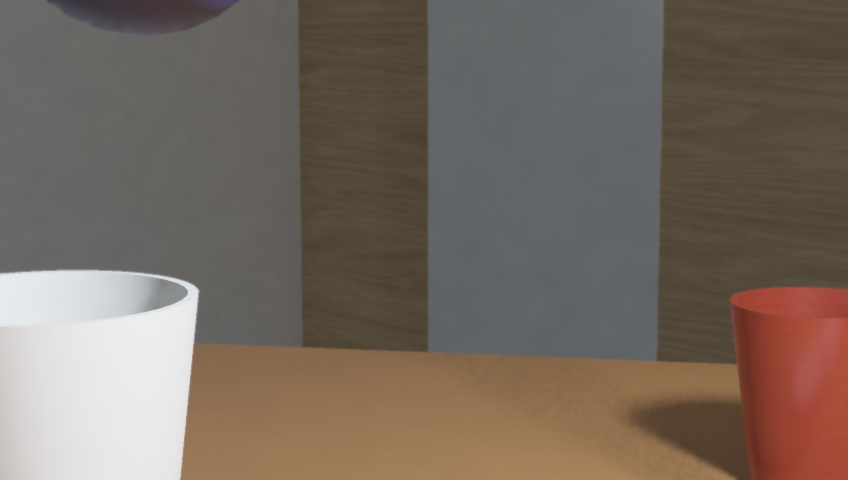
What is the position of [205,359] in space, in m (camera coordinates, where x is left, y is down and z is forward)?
(0.121, 0.066, 0.915)

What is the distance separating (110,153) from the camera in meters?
4.105

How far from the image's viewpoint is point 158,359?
46.2 centimetres

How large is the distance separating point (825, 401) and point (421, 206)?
3.589m

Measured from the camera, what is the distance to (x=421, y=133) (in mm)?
4200

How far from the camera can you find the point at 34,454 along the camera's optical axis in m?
0.449

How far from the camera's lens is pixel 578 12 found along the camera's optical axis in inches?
111.08

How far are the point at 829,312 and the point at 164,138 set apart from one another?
362.4cm

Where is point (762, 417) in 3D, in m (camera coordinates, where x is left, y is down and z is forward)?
(-0.135, 0.071, 0.661)

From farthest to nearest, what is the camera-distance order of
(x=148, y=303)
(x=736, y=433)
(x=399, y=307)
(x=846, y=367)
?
(x=399, y=307) → (x=736, y=433) → (x=846, y=367) → (x=148, y=303)

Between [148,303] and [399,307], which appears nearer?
[148,303]

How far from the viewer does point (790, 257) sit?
346.5cm

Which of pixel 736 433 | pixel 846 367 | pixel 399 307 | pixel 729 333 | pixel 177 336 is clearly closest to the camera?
pixel 177 336

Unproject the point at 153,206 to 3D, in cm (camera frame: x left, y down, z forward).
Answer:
(68.7, -8.5, 421.4)

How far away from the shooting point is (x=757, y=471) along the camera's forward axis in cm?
67.2

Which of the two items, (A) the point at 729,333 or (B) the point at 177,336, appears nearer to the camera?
(B) the point at 177,336

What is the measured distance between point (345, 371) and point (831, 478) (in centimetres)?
30.8

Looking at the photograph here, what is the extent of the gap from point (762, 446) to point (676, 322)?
3.060m

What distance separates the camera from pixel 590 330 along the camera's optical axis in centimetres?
289.9

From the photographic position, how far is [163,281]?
1.675 feet

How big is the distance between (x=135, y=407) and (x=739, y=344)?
0.963 ft

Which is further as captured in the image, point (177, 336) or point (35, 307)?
point (35, 307)

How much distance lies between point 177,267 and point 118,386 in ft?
12.711
